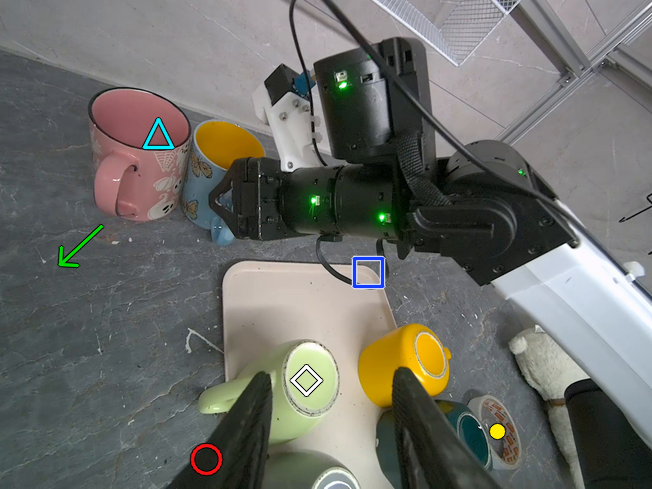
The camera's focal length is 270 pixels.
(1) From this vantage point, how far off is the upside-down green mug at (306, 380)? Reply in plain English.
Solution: About 24.1 centimeters.
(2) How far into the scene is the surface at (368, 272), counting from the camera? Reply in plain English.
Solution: 48.9 centimeters from the camera.
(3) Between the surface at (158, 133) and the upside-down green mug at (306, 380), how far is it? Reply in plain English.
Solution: ~30.5 centimeters
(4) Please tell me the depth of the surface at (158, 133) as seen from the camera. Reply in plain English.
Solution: Looks like 32.4 centimeters.
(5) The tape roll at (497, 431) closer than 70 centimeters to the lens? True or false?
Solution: true
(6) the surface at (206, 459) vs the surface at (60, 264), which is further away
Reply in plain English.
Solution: That would be the surface at (60, 264).
